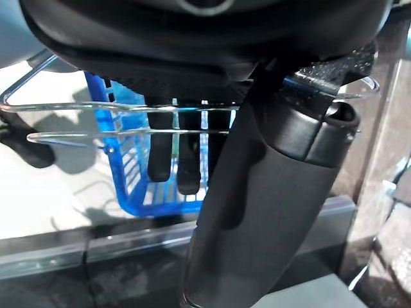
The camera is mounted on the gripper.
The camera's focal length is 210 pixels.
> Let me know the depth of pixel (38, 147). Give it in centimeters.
52 cm
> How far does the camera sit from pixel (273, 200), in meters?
0.07 m
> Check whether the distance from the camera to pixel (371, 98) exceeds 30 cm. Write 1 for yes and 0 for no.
1
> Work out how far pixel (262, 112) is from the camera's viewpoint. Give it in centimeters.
6 cm
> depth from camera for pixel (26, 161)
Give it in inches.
21 in
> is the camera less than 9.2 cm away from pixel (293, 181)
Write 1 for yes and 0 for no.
1
